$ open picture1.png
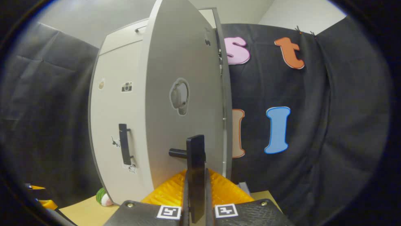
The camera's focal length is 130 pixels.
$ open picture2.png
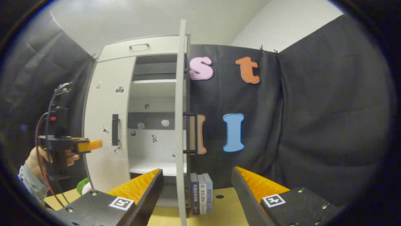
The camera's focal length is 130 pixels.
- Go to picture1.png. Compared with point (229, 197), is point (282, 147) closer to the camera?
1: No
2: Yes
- 1
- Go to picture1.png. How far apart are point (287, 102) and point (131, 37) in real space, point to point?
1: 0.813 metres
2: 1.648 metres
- 1
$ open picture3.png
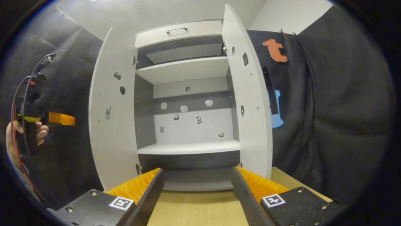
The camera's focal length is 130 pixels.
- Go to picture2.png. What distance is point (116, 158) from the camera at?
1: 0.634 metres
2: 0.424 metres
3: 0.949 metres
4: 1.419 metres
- 2
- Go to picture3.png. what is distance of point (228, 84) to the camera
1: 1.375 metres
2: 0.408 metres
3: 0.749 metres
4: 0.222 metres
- 3
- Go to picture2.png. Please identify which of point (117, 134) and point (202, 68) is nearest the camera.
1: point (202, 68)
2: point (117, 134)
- 2
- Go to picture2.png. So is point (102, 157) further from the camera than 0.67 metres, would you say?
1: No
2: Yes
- 1
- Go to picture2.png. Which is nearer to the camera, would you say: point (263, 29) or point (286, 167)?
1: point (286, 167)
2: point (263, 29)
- 1
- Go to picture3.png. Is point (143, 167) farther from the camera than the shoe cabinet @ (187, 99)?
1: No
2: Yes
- 1
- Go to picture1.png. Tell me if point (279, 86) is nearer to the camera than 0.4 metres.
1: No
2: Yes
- 1
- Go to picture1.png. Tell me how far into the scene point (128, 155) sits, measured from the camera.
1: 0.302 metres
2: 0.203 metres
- 1
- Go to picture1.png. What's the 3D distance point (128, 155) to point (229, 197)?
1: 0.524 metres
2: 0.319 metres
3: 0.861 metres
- 2
